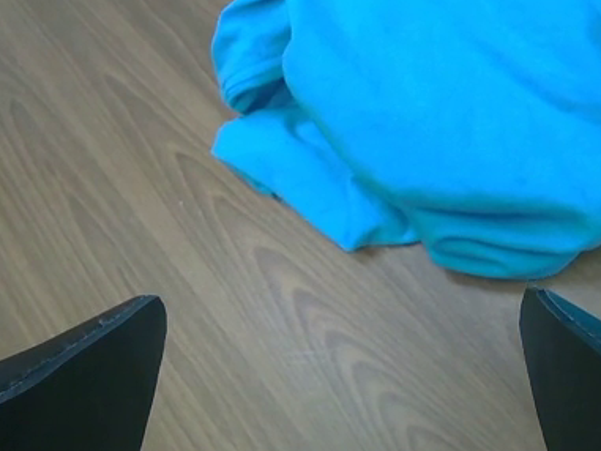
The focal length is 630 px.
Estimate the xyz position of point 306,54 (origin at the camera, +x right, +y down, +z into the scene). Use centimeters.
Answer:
(0.3, -6.9, 25.1)

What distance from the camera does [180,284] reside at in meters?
0.363

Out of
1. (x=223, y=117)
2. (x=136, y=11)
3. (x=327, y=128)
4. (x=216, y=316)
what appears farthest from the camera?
(x=136, y=11)

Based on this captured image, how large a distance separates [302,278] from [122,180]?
0.151 m

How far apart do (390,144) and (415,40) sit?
0.044 meters

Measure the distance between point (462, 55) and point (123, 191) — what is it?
0.802 ft

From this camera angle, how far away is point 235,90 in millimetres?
310

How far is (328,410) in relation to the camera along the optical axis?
0.299m

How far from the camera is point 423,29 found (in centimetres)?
24.5

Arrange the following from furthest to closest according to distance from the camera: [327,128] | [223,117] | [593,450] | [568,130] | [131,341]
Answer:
[223,117] > [327,128] > [568,130] > [131,341] > [593,450]

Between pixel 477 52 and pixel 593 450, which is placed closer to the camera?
pixel 593 450

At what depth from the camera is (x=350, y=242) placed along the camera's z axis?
0.994 ft

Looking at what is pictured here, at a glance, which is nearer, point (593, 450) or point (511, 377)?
point (593, 450)

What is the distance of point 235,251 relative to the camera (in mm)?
351

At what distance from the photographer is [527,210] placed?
9.11 inches

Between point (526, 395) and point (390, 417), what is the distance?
0.205 ft

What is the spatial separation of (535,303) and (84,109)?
0.383m

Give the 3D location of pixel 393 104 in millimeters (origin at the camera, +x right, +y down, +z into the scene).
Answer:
(36, -47, 241)

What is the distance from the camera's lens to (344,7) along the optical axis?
0.255 m

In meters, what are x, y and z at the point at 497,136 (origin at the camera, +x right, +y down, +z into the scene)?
(0.075, -0.034, 0.232)

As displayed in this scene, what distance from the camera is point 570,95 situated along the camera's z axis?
0.226 metres

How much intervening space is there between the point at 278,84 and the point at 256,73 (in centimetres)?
1.4
